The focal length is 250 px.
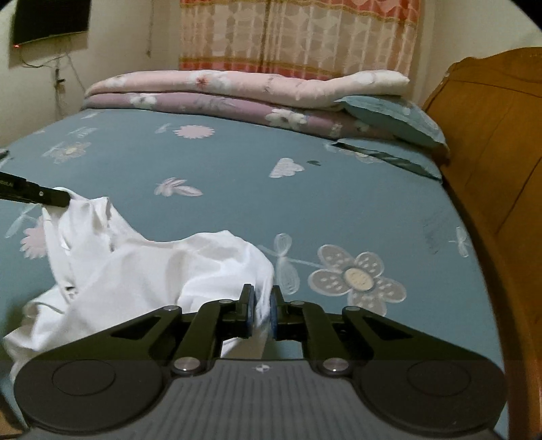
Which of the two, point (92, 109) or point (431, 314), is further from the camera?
point (92, 109)

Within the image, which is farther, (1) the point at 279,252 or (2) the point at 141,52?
(2) the point at 141,52

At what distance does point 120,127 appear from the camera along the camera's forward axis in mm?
842

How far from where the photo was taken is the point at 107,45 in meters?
1.48

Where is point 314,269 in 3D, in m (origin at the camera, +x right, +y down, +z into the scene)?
(0.077, 0.054, 0.379)

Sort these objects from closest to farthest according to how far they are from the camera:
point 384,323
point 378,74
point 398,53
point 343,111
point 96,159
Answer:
point 384,323 < point 96,159 < point 378,74 < point 343,111 < point 398,53

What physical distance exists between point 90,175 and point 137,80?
0.91 metres

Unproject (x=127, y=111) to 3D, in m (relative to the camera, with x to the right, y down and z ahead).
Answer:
(-0.700, -0.633, 1.056)

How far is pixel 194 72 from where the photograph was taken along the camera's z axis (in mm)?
986

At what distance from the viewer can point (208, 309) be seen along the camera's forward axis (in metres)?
0.09

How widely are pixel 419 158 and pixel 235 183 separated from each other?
2.267 ft

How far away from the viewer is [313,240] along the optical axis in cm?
43.4

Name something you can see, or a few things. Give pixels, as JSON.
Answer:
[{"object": "rumpled white garment", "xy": [152, 270]}]

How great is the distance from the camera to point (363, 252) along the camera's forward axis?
42.4 cm

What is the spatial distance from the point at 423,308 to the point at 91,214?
459 mm

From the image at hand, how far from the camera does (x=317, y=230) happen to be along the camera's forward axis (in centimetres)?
45.7

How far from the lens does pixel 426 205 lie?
598 mm

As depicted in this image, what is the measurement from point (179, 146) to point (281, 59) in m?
1.88
